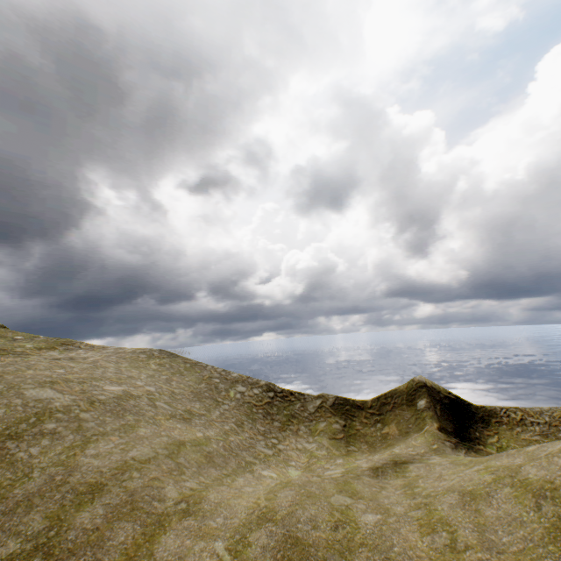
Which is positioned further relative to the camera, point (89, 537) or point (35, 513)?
point (35, 513)

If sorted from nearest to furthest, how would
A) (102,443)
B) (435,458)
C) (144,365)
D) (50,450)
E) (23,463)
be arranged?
(23,463) < (50,450) < (102,443) < (435,458) < (144,365)

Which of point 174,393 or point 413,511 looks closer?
point 413,511

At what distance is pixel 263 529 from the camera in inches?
364

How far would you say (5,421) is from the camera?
1360 centimetres

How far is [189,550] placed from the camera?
8641mm

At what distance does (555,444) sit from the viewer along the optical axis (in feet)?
34.3

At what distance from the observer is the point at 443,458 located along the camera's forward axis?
16.9m

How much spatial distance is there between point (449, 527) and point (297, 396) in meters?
22.5

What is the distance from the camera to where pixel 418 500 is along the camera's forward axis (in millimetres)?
11172

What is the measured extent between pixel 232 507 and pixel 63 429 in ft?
31.7

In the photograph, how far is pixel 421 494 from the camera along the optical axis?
1178cm

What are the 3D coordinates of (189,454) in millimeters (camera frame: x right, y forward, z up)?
(-4920, 15211, -9436)

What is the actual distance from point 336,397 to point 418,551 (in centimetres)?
2225

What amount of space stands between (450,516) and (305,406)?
20835mm

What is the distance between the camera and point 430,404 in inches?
1008

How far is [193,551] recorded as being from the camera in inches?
338

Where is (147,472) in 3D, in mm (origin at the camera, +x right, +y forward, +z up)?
(-5803, 12258, -8370)

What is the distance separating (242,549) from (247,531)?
2.20 feet

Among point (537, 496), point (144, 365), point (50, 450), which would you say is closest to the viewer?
point (537, 496)

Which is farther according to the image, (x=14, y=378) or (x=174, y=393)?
(x=174, y=393)

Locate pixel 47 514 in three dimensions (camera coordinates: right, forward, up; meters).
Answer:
(-7.84, 9.45, -7.87)

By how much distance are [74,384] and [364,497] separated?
18939 millimetres
